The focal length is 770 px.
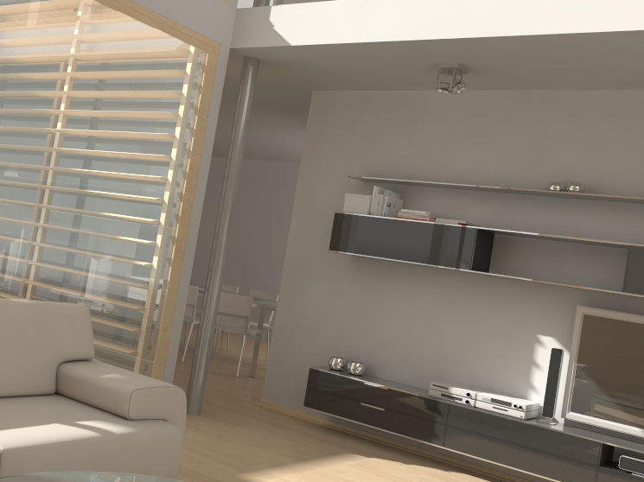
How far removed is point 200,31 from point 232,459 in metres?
2.90

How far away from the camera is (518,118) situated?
543 centimetres

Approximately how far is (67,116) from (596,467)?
12.5 feet

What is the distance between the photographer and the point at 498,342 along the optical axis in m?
5.31

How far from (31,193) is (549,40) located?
3101 mm

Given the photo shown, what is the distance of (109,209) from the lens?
4.93 m

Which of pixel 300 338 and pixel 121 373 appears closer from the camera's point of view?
pixel 121 373

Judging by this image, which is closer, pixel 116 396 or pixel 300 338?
pixel 116 396

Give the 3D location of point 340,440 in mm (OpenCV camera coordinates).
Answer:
(134, 1451, 5603)

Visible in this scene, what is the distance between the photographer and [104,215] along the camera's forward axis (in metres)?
4.91

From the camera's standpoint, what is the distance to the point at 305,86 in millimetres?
6455

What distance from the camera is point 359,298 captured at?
602 centimetres

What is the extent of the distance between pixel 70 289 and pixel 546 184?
126 inches

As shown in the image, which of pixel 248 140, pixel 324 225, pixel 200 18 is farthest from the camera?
pixel 248 140

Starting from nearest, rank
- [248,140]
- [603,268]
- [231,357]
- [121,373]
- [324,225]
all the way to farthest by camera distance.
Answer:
1. [121,373]
2. [603,268]
3. [324,225]
4. [231,357]
5. [248,140]

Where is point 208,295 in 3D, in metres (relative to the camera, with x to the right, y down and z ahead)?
(-0.84, 0.41, 5.71)

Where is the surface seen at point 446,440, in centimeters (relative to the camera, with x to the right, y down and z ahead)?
(83, 134, 513)

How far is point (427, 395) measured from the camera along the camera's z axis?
5.32 metres

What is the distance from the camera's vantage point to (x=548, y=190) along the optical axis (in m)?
5.12

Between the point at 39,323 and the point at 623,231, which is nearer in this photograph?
the point at 39,323

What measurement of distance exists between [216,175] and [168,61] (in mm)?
7216

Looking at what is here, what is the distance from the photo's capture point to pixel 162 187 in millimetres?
5267

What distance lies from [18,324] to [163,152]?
6.49 ft
